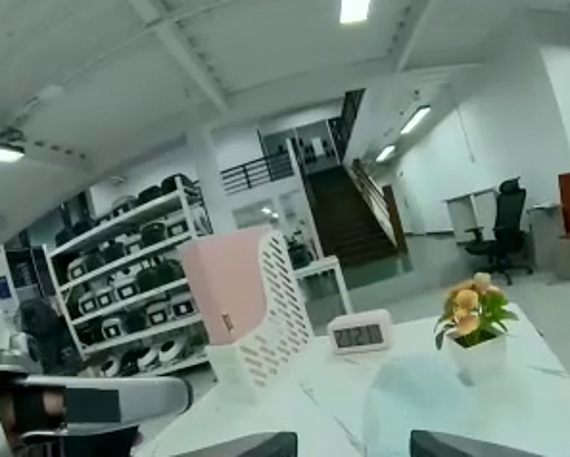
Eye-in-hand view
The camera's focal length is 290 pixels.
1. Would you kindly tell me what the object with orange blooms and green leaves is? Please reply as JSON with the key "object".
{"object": "potted flower"}
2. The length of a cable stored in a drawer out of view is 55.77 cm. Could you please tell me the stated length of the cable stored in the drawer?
55.77 cm
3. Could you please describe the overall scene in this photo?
The photo shows a tilted view of a large indoor workspace, with a white marble-patterned table in the foreground holding a few items, including a pink and white holder, a small digital clock and a potted flower. Behind it are white shelves filled with dark and pale equipment, a staircase leading to an upper level, and a black office chair on the right. Parts of a gripper are visible along the bottom edge.
4. For this image, determine the depth of the point at <402, 390>. I need it in feet.
1.0
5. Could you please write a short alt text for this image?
A tabletop with a few small items in a spacious indoor workspace with shelves and stairs.
